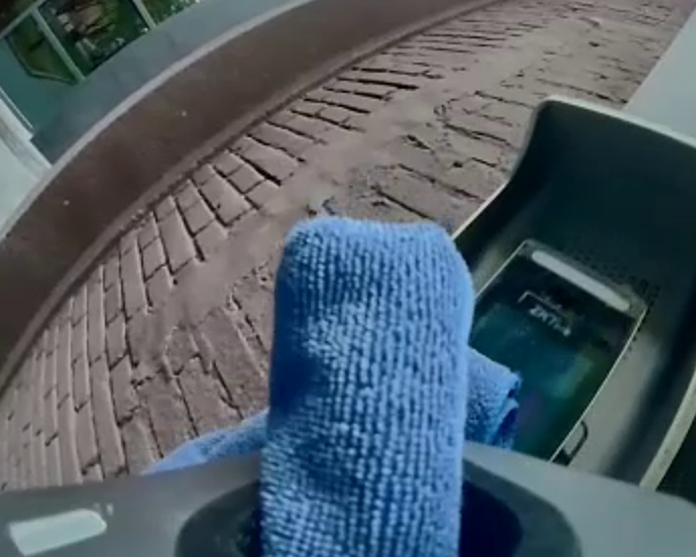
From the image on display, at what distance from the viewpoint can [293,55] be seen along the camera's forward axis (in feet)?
2.583

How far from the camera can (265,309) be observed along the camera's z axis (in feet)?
1.304

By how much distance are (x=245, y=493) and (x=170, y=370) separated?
1.365 ft

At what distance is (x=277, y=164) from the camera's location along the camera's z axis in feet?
1.996

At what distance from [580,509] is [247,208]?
1.919ft

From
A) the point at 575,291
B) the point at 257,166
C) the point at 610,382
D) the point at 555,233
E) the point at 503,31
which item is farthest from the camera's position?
the point at 503,31

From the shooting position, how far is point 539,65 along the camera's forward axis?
545 millimetres

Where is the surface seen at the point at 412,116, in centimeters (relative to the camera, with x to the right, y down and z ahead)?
(12.1, -32.0, 54.8)

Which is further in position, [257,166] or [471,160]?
[257,166]

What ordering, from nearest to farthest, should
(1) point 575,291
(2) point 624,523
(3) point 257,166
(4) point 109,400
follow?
(2) point 624,523
(1) point 575,291
(4) point 109,400
(3) point 257,166

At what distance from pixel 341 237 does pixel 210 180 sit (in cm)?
74.0

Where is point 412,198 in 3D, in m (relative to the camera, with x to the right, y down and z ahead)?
(0.090, -0.113, 0.416)

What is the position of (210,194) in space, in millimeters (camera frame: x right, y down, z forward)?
(-305, -185, 646)

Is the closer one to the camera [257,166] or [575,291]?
[575,291]

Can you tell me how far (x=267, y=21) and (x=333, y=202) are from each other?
26.34 inches

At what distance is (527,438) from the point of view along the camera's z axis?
10.1cm

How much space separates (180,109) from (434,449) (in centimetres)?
93.8

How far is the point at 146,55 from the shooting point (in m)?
2.598

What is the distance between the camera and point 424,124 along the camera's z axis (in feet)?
1.696

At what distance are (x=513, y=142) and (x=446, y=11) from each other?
39.46 inches

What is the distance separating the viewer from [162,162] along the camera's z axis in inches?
29.56

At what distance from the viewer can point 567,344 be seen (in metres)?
0.114

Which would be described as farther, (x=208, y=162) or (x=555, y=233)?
(x=208, y=162)
